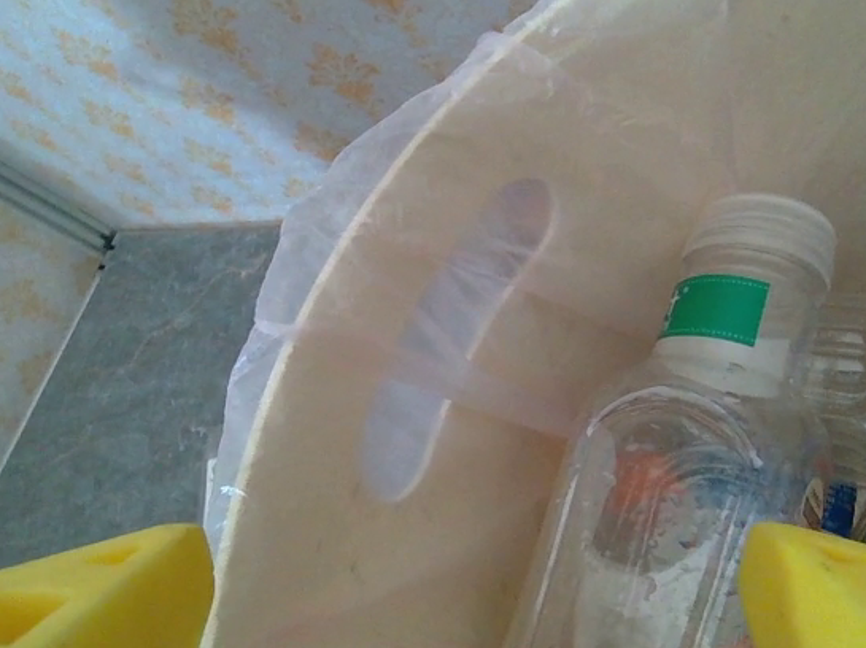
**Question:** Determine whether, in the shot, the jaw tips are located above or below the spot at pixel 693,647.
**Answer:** above

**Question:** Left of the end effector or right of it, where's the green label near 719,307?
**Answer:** right

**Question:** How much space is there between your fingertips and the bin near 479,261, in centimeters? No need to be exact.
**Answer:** 7

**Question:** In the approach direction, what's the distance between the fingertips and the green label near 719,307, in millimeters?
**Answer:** 79

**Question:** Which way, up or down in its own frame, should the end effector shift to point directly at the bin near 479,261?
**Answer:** up

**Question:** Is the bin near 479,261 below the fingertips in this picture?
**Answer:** no

